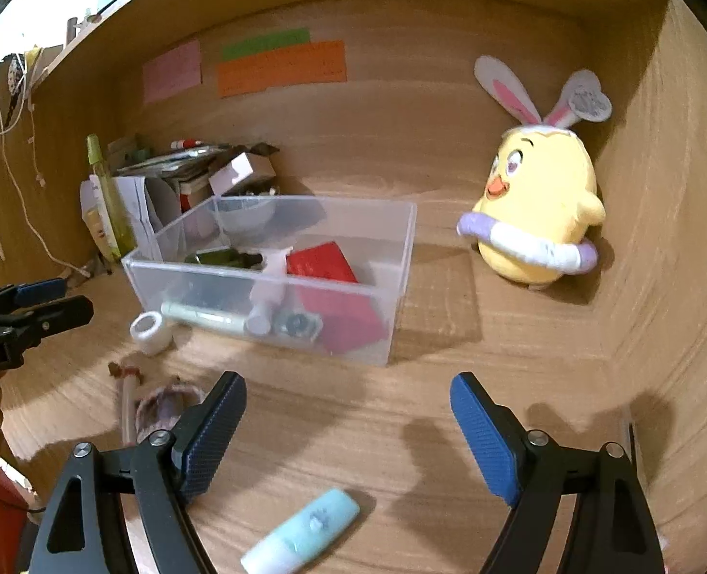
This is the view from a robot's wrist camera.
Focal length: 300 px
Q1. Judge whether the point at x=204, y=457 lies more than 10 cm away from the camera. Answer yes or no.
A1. No

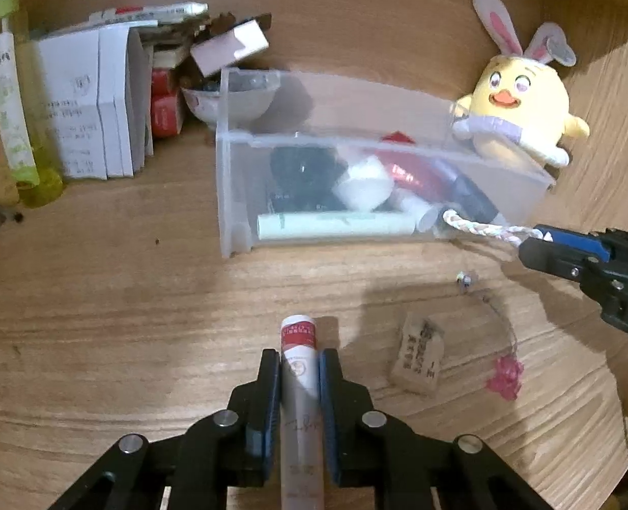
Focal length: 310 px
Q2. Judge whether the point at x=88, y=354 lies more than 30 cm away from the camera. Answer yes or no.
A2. No

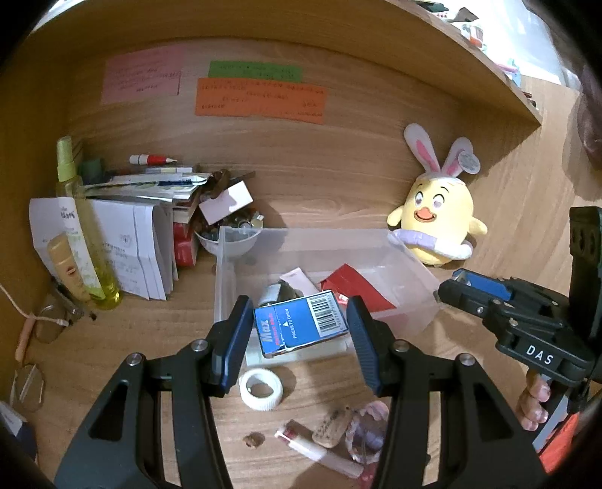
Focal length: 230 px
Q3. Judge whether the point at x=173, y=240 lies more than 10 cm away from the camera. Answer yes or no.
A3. Yes

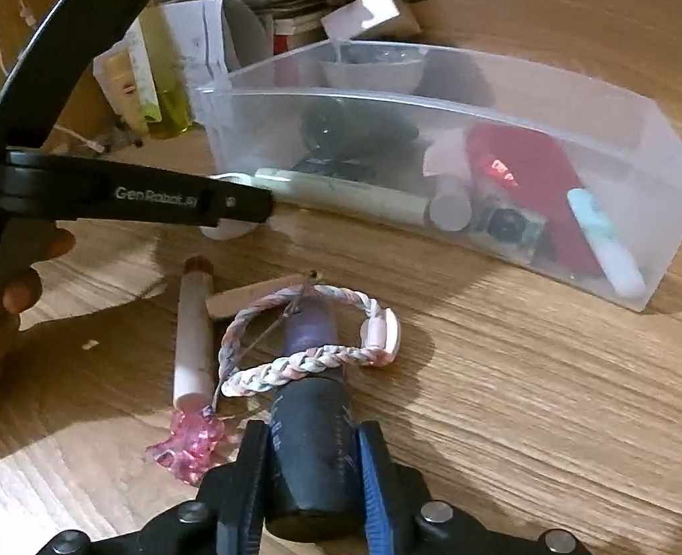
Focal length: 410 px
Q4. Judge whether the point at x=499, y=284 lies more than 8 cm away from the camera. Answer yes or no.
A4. Yes

